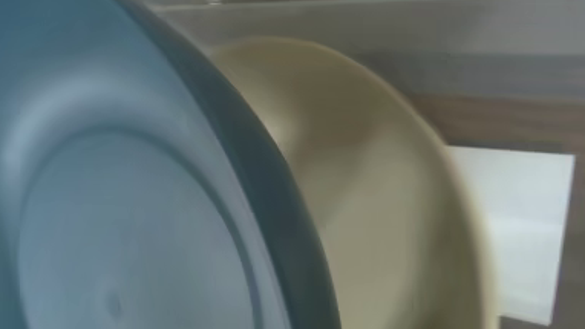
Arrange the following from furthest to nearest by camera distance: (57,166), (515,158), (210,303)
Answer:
(515,158)
(57,166)
(210,303)

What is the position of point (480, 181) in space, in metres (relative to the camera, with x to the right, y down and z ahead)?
(0.087, 0.008, 0.227)

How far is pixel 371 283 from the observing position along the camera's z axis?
229 millimetres

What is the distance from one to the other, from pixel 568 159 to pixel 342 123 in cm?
10.1

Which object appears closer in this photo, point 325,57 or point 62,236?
point 62,236

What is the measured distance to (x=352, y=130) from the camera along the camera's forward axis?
9.40 inches

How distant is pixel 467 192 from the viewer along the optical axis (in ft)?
0.745

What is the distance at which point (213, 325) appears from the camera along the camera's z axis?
0.143 metres

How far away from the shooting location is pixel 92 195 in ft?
0.528

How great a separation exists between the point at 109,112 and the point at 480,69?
0.169 meters

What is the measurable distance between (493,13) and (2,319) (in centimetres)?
25.0

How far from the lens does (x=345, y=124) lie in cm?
23.9

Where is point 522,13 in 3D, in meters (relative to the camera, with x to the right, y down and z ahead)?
(0.107, -0.070, 0.230)

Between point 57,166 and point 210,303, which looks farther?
point 57,166

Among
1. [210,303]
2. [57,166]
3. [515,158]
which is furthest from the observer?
[515,158]

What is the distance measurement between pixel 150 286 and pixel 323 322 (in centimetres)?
8.5

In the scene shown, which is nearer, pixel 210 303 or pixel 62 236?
pixel 210 303

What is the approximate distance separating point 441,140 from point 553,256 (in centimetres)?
7.2

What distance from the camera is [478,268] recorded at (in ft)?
0.651

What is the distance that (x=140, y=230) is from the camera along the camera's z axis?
15.3 centimetres

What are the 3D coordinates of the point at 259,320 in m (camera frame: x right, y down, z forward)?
(-0.009, 0.043, 0.136)

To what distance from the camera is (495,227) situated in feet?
0.724

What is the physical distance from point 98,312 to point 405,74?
178 mm
